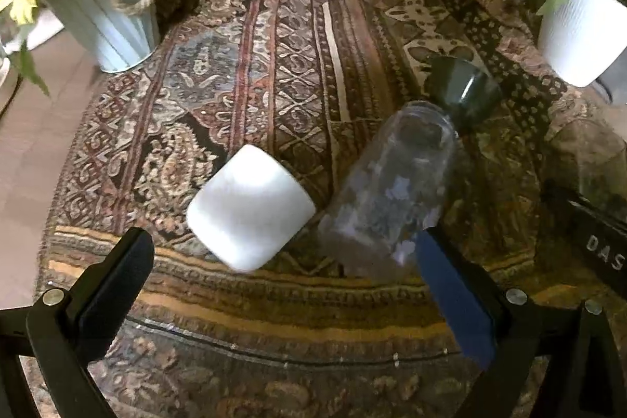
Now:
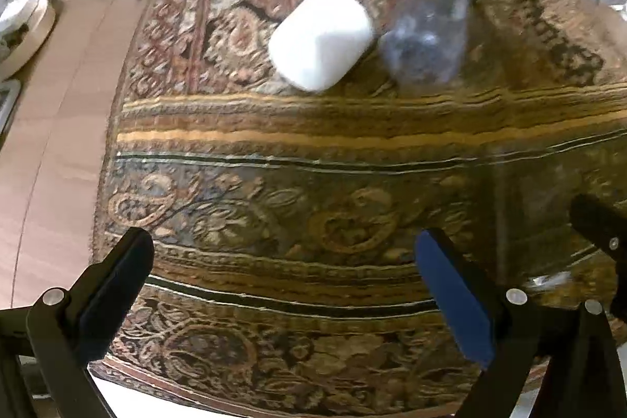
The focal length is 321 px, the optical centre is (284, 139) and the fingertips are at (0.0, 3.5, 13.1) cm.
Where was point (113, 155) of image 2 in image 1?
[45, 281]
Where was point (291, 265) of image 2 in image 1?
out of view
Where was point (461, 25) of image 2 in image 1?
[436, 196]
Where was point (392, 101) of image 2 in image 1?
[331, 282]
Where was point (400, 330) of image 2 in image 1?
out of view
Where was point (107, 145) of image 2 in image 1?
[41, 268]
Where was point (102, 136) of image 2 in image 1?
[36, 257]
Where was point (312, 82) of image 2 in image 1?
[235, 262]
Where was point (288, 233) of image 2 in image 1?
[197, 408]
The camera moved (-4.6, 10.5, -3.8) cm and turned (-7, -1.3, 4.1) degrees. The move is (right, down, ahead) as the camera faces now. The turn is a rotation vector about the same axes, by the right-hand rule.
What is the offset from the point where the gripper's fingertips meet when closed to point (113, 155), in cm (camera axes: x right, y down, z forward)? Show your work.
Match in image 1: (45, 281)
Lens distortion: too large to triangulate
Depth by eye ≈ 27.2 cm
Right of the camera ≈ -16.2 cm
Down from the camera ≈ 1.5 cm
Offset = (right, down, depth) - fingertips = (-16.2, 1.5, 27.2) - (0.0, 3.5, 13.1) = (-16.2, -2.0, 14.1) cm
Is that point where the fingertips would close? no
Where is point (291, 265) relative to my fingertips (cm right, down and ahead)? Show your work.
Match in image 1: out of view, so can't triangulate
Depth by eye ≈ 20.8 cm
Right of the camera ≈ 0.5 cm
Down from the camera ≈ 8.7 cm
Offset = (right, down, depth) - fingertips = (0.5, 8.7, 20.8) - (0.0, 3.5, 13.1) = (0.5, 5.2, 7.7) cm
Is that point where the fingertips would close? no
